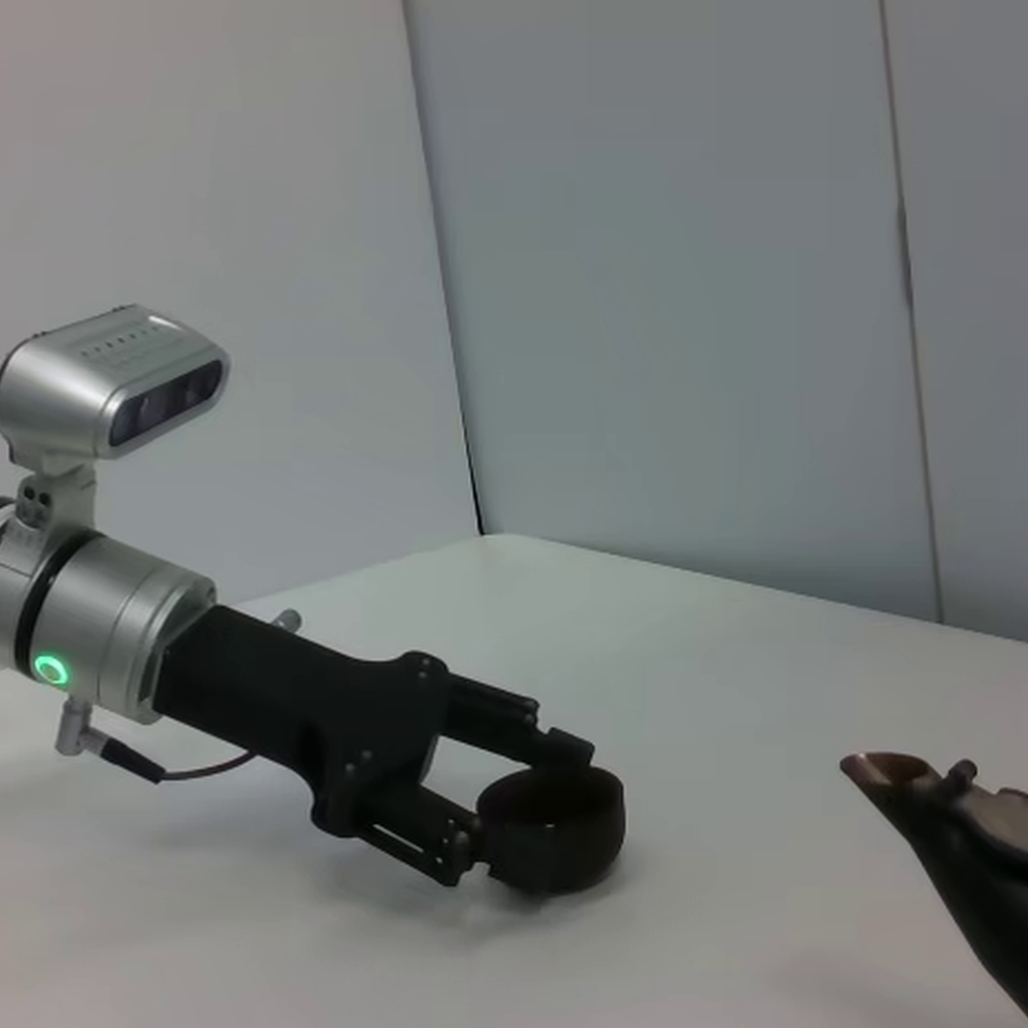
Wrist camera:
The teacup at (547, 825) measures 4.9 centimetres across.
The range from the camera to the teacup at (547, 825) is 43.9 centimetres.
